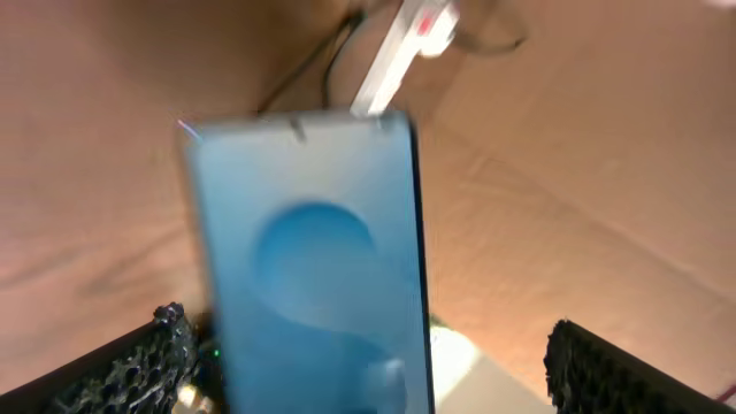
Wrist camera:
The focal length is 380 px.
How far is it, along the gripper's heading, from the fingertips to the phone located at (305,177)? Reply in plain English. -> Close to 38 mm.
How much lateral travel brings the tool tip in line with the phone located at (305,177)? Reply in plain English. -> 20 mm left, roughly.
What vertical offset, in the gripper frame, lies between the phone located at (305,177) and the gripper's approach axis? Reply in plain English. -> That's 29 mm up, gripper frame.
